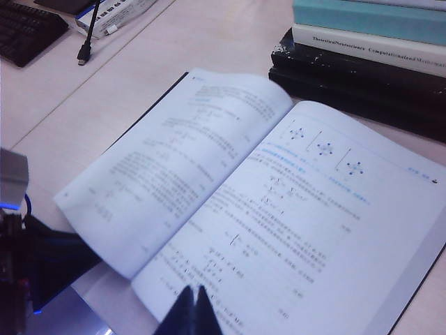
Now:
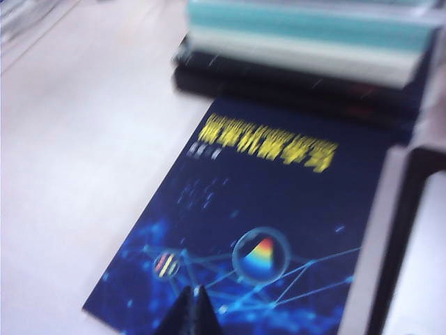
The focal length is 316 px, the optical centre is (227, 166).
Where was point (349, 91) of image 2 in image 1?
out of view
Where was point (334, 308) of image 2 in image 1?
out of view
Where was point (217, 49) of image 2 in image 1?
[323, 45]
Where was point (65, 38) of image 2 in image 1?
[167, 30]
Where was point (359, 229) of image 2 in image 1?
out of view
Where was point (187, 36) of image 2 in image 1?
[291, 30]
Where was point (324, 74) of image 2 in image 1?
out of view
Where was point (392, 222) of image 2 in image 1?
out of view
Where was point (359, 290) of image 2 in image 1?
out of view
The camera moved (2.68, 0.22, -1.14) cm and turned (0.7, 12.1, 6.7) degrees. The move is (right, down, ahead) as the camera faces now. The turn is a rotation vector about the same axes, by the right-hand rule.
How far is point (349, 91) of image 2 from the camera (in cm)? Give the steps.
In image 1: out of view, so can't triangulate
Estimated depth ≈ 31.9 cm
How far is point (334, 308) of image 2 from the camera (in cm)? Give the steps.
In image 1: out of view, so can't triangulate
Estimated depth ≈ 23.8 cm
